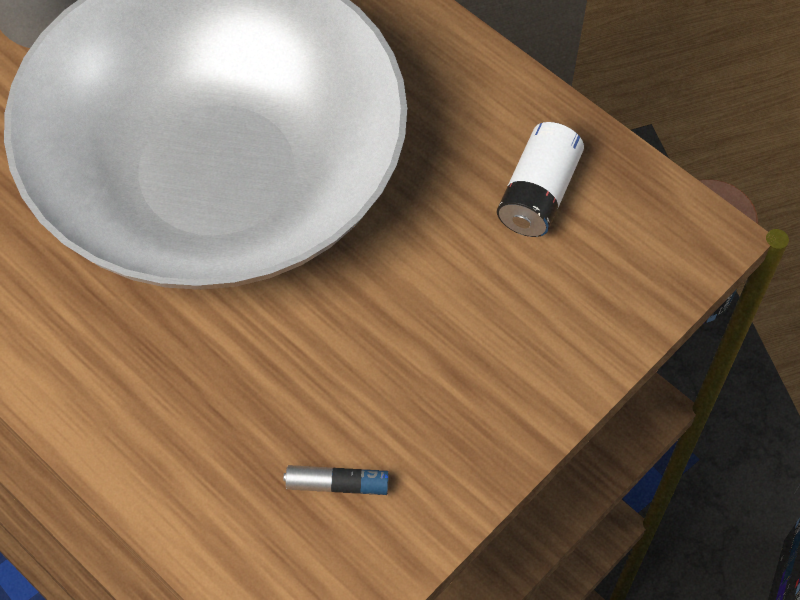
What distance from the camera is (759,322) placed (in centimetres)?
244.3

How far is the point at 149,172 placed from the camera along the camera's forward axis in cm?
72.3

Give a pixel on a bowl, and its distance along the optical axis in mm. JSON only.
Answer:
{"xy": [204, 134], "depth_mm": 734}

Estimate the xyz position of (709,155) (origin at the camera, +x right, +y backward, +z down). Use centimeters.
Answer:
(53.7, -260.0, -25.1)

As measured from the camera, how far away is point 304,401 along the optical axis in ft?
2.198

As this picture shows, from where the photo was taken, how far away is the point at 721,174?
2.582 m

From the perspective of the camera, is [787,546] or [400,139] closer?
[400,139]

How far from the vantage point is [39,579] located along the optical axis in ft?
4.032

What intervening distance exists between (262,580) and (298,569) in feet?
0.052

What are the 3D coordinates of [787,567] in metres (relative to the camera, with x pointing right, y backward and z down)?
(0.308, -1.192, 0.213)

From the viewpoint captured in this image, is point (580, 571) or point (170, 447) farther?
point (580, 571)

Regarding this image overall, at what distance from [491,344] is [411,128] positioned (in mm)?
125

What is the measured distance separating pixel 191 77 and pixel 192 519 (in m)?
0.230

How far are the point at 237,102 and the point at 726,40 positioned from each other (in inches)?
83.59

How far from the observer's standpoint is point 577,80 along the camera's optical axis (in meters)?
2.676

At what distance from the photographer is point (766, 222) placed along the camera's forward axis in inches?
99.83

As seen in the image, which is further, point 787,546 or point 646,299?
point 787,546

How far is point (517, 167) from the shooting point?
0.709 meters
